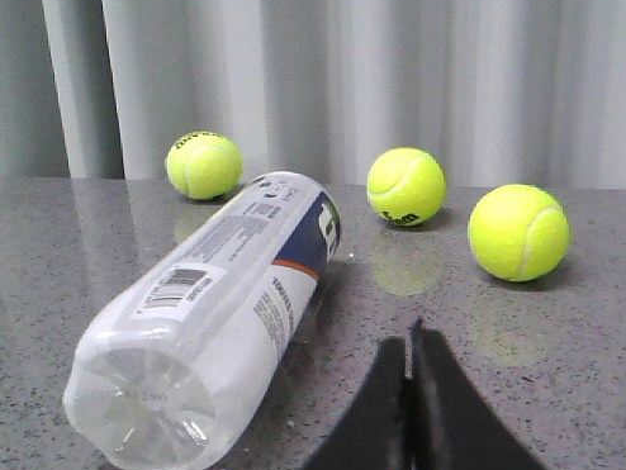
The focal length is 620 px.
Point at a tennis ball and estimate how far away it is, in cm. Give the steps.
Location: (516, 227)
Edges: (474, 254), (562, 210)
Apparent size = √((562 − 474)² + (254 − 210)²) = 98 px
Actual size ≈ 6.5 cm
Depth = focal length × actual size ÷ apparent size = 620 × 6.5 ÷ 98 = 41.1 cm
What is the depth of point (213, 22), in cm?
64.1
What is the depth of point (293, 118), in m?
0.66
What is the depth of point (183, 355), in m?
0.23
